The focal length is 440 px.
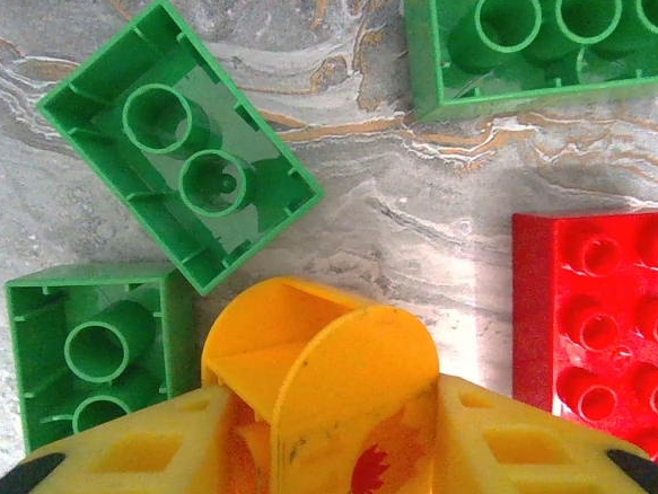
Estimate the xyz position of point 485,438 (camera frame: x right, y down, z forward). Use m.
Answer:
(0.024, 0.029, 0.068)

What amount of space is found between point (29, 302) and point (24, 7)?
0.223ft

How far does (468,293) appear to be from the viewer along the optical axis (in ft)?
0.375

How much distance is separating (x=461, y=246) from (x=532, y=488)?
65 mm

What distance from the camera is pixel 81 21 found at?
0.331ft

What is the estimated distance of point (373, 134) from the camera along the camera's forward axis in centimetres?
10.8

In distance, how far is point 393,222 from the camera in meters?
0.111

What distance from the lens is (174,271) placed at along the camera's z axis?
0.099 meters

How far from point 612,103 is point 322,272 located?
84 millimetres

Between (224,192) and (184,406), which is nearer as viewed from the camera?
(184,406)

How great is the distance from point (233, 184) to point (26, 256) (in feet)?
0.180

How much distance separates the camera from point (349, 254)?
111mm

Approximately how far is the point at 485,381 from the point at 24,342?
11.1 centimetres

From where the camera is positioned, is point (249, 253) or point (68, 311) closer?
point (249, 253)

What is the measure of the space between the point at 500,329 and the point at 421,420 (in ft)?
0.141

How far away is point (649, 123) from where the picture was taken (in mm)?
111

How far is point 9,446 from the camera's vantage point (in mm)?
114

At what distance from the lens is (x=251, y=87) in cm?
10.5

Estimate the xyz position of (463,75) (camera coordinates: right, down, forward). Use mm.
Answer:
(31, -40, 101)

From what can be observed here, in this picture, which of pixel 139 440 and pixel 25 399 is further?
pixel 25 399

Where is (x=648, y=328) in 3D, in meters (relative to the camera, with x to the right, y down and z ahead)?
(0.071, 0.018, 0.098)
